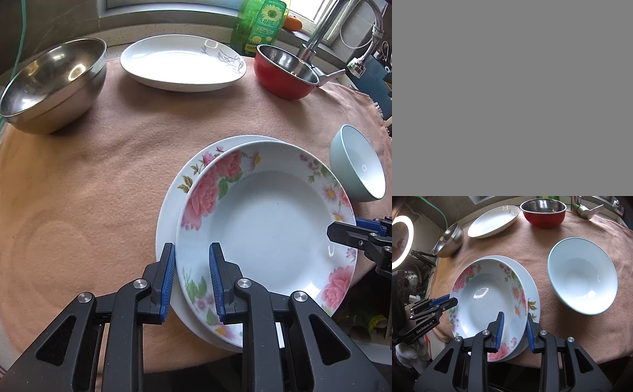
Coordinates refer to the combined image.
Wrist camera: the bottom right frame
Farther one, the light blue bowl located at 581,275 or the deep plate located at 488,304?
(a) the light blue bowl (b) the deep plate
(b) the deep plate
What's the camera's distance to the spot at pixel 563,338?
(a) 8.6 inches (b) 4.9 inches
(b) 4.9 inches
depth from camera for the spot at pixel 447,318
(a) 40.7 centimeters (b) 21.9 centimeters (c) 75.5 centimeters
(b) 21.9 centimeters
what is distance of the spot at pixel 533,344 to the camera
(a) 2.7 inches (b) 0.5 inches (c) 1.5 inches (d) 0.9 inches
(a) 2.7 inches
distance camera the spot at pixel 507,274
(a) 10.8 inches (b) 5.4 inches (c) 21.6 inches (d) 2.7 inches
(b) 5.4 inches
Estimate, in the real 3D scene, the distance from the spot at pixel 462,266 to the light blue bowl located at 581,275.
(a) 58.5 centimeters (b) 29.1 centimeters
(b) 29.1 centimeters
